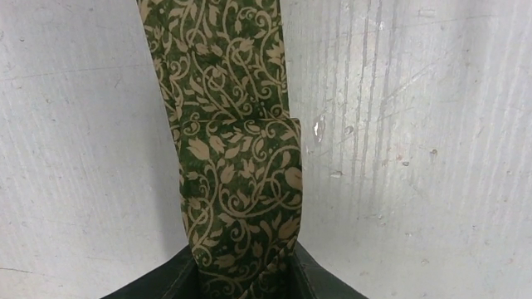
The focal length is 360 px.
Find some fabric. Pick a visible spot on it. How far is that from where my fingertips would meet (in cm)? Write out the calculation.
Where the fingertips would meet: at (247, 242), depth ≈ 14.9 cm
Fabric: at (214, 35), depth ≈ 10.5 cm
Ahead = object depth - fingertip depth = 10.5 - 14.9 = -4.4 cm
Right of the fingertips ≈ -0.8 cm
Down from the fingertips ≈ -6.6 cm
Total distance = √(ahead² + right² + down²) = √((-4.4)² + (-0.8)² + (-6.6)²) = 8.0 cm
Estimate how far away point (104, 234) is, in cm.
14.9
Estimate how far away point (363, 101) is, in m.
0.13
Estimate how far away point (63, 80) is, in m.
0.12
